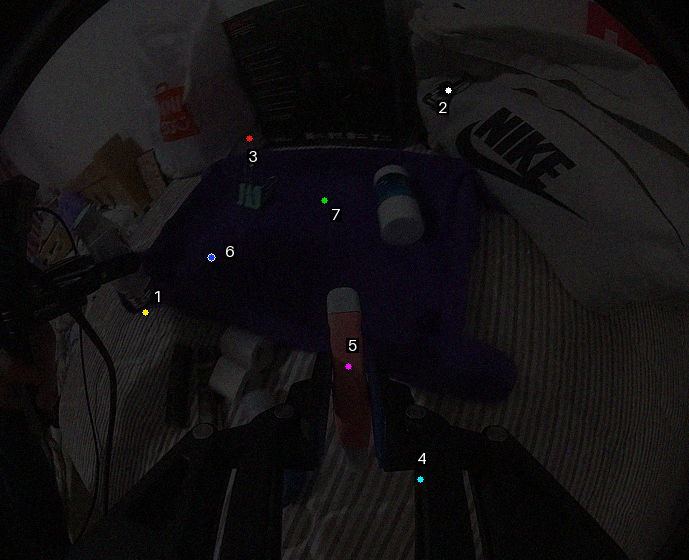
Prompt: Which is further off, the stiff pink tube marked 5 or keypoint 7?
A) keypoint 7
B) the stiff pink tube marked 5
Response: A)

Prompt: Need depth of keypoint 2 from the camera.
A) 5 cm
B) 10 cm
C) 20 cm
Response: C)

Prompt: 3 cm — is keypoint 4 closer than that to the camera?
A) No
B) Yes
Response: A)

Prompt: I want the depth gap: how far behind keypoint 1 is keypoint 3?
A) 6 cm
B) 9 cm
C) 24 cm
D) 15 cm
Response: B)

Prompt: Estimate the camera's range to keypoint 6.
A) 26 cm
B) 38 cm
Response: A)

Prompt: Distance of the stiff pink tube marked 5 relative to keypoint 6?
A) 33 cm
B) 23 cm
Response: B)

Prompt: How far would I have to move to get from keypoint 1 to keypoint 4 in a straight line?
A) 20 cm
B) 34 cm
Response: B)

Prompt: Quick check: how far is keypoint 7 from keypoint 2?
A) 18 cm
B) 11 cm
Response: A)

